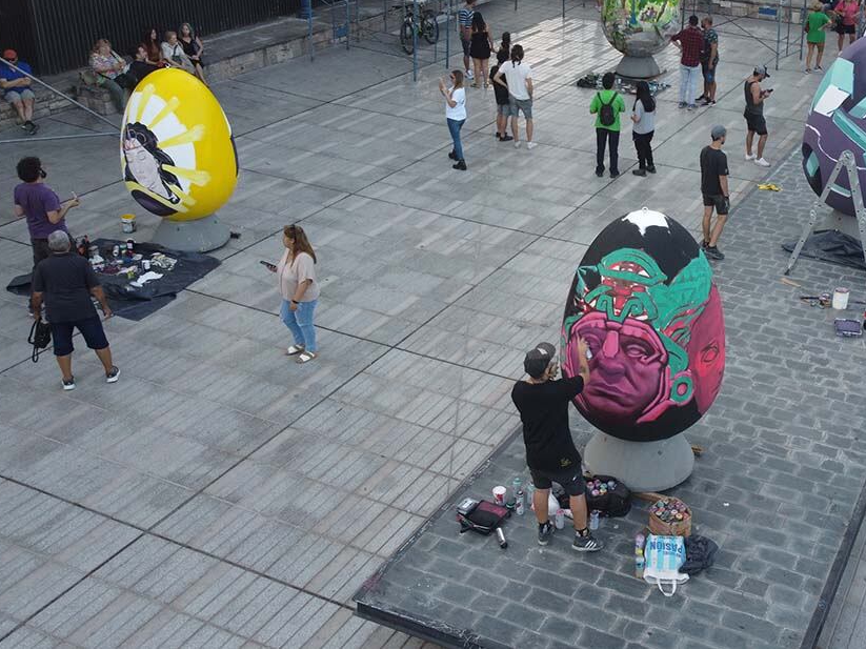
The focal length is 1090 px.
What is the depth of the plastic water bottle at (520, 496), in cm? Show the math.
Opposite edges: (519, 476), (521, 514)
Physical size ≈ 29.7 cm
Size in the image = √((521 - 519)² + (514 - 476)²) = 38 px
Depth = focal length · physical size / size in the image = 1090 · 29.7 / 38 = 851.9 cm
